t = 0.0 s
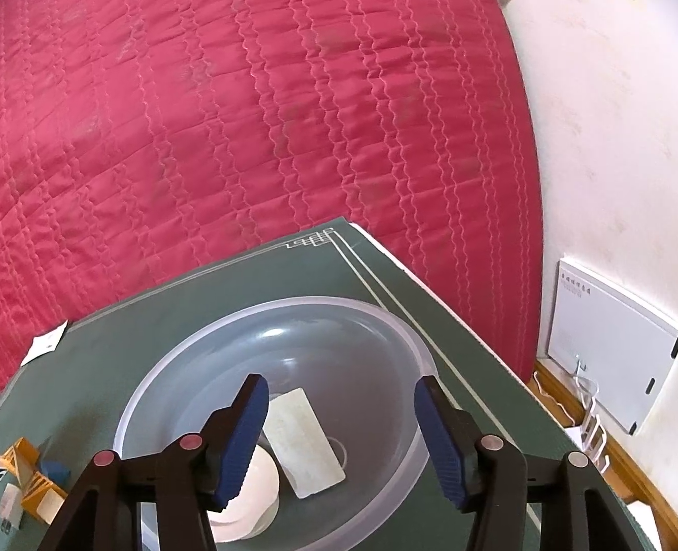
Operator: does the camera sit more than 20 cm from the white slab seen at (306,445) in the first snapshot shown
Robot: no
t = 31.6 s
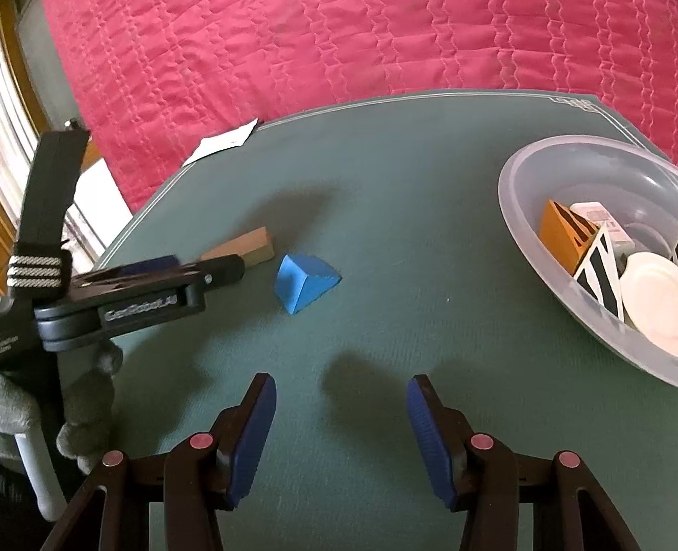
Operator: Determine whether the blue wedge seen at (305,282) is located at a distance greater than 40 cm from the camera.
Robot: no
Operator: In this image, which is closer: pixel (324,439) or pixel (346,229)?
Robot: pixel (324,439)
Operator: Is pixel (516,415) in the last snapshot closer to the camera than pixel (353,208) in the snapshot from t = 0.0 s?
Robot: yes
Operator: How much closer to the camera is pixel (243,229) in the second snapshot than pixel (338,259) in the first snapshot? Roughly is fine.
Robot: 14 cm
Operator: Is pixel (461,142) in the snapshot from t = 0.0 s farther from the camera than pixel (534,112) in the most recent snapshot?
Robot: yes
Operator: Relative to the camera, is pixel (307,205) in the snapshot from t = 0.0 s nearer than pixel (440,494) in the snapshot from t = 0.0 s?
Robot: no
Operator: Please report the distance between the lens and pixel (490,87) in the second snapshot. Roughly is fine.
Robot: 41 cm
